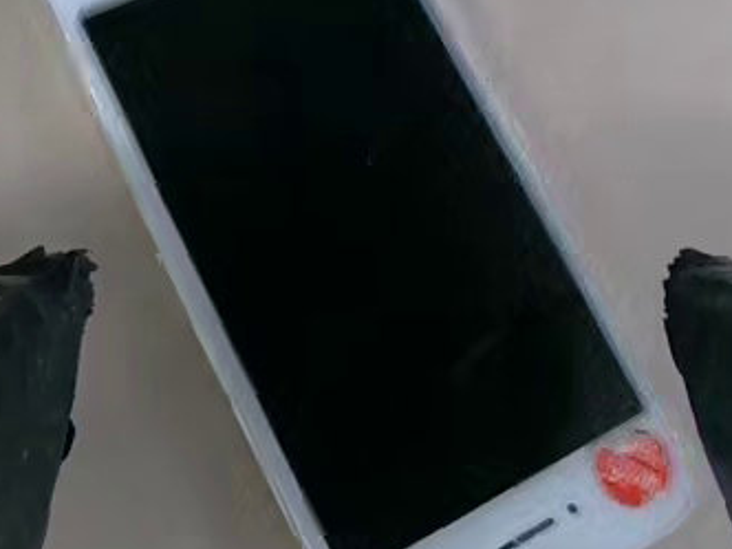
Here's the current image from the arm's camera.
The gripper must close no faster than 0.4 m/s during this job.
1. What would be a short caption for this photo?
White phone between dark gripper fingers
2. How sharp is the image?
Soft and slightly blurry
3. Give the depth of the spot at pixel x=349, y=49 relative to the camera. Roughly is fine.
127 millimeters
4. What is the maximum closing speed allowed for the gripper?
0.4 m/s
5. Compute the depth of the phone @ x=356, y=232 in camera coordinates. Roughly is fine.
120 millimeters
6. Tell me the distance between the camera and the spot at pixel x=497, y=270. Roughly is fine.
123 millimeters
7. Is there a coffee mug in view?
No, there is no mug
